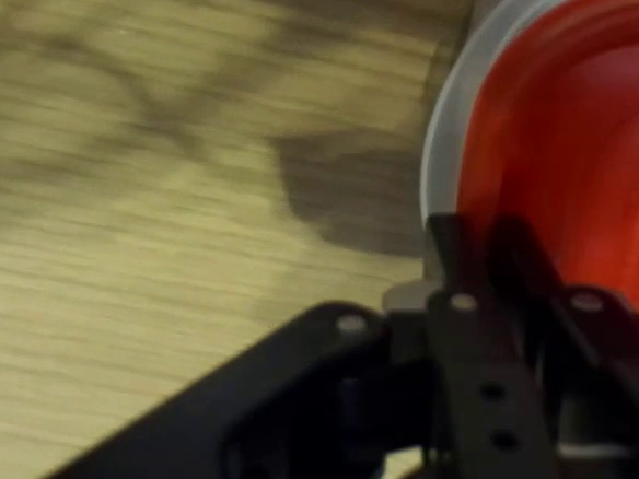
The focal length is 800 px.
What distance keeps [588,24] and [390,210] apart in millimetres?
135

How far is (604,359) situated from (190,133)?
171 mm

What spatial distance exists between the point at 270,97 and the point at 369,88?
3.0 centimetres

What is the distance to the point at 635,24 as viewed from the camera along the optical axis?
14.1cm

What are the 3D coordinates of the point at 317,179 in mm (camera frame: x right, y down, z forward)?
(-1, -20, 263)

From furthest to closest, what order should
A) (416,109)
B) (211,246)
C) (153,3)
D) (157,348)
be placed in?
(157,348) → (211,246) → (416,109) → (153,3)

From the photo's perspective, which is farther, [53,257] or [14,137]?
[53,257]

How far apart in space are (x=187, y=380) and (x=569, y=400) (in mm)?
212

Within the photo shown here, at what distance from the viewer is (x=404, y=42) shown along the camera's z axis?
23.5cm

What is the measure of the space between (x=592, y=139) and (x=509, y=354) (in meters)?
0.066

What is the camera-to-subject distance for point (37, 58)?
23.5 centimetres

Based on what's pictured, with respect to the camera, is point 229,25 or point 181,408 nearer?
point 181,408

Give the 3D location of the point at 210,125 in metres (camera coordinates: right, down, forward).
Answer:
(-0.034, -0.036, 0.249)

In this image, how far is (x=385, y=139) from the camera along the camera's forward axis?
0.836 ft

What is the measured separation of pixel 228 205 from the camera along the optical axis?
0.876ft

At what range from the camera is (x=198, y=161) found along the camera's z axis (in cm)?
25.7

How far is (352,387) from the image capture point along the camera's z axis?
4.65 inches

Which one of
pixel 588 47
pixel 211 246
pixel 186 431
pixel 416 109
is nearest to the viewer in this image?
pixel 186 431

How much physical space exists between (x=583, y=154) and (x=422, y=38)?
0.296ft

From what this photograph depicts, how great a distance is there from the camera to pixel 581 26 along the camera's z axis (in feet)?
0.464

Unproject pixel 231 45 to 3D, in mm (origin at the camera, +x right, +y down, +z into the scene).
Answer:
(-26, -58, 234)

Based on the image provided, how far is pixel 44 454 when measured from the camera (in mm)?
334
